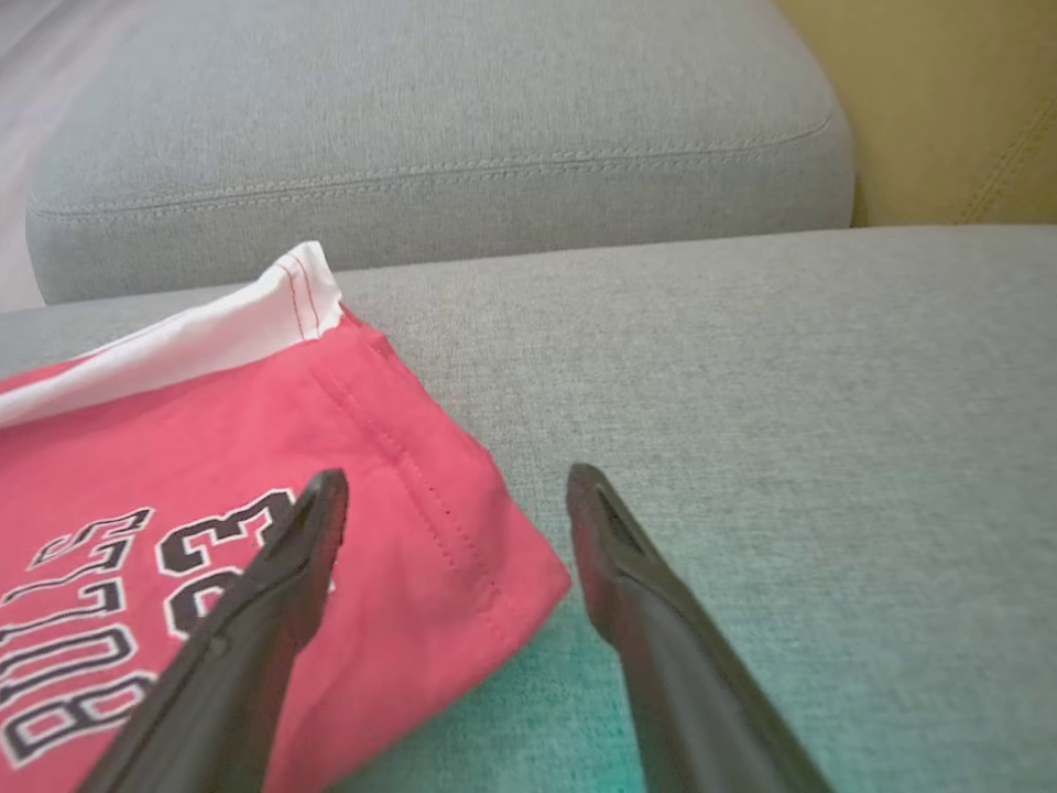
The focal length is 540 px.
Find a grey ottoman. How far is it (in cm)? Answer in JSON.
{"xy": [411, 130], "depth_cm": 31.0}
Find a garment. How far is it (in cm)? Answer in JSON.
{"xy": [0, 538], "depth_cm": 13.2}
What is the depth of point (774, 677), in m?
0.11
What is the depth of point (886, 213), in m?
0.34
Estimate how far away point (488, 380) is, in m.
0.16
